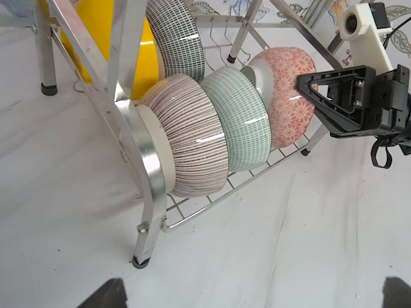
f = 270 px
Could you estimate how far the dish rack seen at (148, 155) is from the camera, in cm?
Answer: 18.5
Range to the pink bowl seen at (285, 109), in cm?
Answer: 26.8
Which one is less deep in the scene, the spot at (77, 224) or the spot at (330, 270)?
Answer: spot at (77, 224)
Need to know how much deeper the spot at (410, 268) is than the spot at (251, 291). (Unit: cm)
Answer: 8.0
Using depth, how far is the dish rack seen at (148, 155) from the pink bowl seen at (285, 109), in cm?
Answer: 15.3
Along the camera's optical axis, how much farther is the spot at (36, 180) than the spot at (160, 106), in cm?
Answer: 8.6
From the viewpoint of this shot, is the spot at (76, 195) under 10 centimeters away? (Y/N)
Answer: N
Give an estimate of the distance between the spot at (330, 270) and the spot at (36, 180). (Unit: cm)
Answer: 36.3
